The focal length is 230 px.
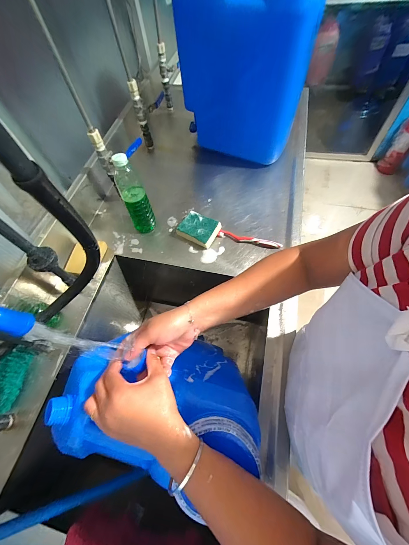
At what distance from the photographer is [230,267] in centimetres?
58.0

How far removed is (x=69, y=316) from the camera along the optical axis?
56.5cm

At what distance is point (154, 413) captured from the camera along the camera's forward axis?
10.85 inches

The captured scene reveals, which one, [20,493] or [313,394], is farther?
[20,493]

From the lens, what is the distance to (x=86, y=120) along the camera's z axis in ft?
1.679

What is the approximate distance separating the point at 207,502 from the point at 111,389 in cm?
16.3

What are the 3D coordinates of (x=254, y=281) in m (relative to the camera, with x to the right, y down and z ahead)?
(0.081, 0.015, 0.367)

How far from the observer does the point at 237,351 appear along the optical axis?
2.706 ft

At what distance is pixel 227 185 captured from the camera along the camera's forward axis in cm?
71.7

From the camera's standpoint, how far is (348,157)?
1.877 metres

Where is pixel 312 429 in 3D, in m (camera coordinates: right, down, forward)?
(0.114, 0.165, 0.239)

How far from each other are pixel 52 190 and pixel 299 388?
369mm

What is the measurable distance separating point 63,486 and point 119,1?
4.565ft

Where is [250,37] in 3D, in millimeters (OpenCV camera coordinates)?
(100, -506, 489)

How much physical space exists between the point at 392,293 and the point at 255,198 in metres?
0.543

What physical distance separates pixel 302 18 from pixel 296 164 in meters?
0.333

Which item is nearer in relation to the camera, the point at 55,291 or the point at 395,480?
the point at 395,480

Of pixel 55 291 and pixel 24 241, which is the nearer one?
pixel 24 241

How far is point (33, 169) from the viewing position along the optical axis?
20.3cm

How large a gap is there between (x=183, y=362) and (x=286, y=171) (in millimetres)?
645

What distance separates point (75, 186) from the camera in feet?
2.080

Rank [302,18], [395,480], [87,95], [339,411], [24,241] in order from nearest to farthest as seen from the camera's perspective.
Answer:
[395,480]
[339,411]
[24,241]
[302,18]
[87,95]

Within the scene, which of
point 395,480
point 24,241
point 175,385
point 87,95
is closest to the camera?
point 395,480
